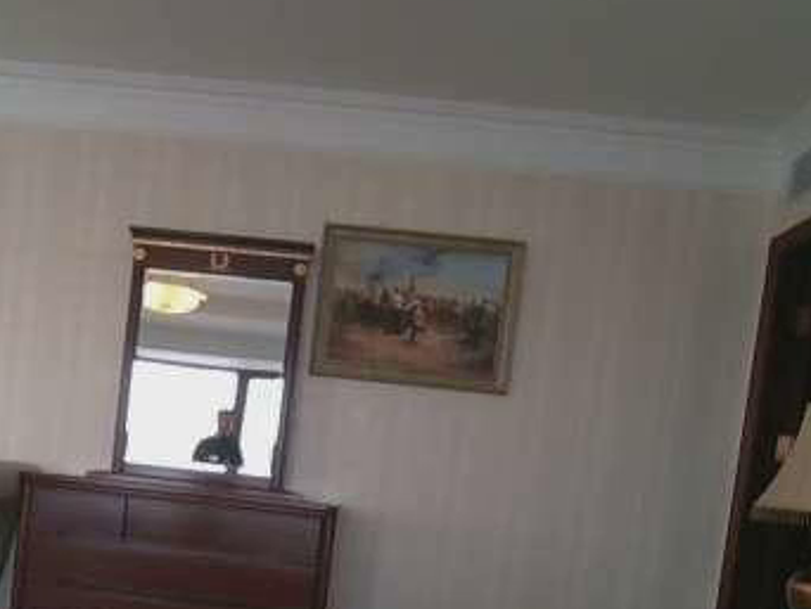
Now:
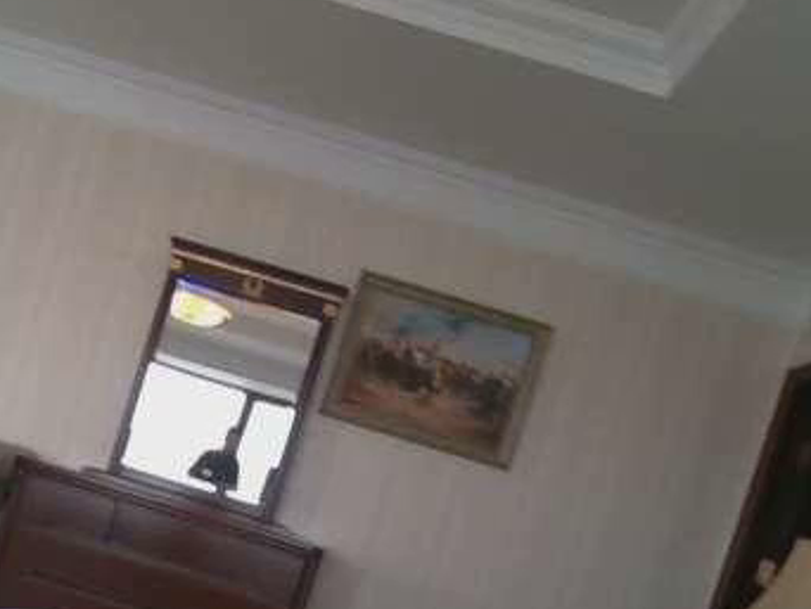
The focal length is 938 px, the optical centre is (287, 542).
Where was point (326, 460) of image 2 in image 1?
[324, 419]
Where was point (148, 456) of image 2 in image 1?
[148, 451]
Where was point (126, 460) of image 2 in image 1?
[129, 457]
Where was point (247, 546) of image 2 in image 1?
[262, 517]
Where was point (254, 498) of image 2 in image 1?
[264, 471]
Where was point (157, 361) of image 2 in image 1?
[143, 357]
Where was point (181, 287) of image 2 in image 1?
[150, 277]
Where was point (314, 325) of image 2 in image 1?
[287, 288]
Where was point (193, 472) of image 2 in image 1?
[197, 457]
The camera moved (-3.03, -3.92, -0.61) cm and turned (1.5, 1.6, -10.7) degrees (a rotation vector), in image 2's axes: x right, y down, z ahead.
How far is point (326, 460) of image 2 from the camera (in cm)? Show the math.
Same point in image 1: (324, 419)
Lens distortion: small
Corrected for the turn = (324, 419) rotated by (-1.5, -1.6, 10.7) degrees = (318, 450)
Shift in y = 450 - 460 = -10 px
Pixels from centre = 450 - 542 = -92 px
Depth = (focal length * move down - pixels from centre * move ahead) / shift = (938 * (-3.92) - (-92) * (-0.61)) / (-10) = (-3676.96 - 56.12) / (-10) = -3733.08 / (-10) = 373.3 cm
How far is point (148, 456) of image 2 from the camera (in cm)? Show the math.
Same point in image 1: (148, 451)
Lens distortion: small
Corrected for the turn = (148, 451) rotated by (-1.5, -1.6, 10.7) degrees = (139, 449)
Shift in x = 139 - 148 = -9 px, too small to triangulate
Depth ~ 374.7 cm
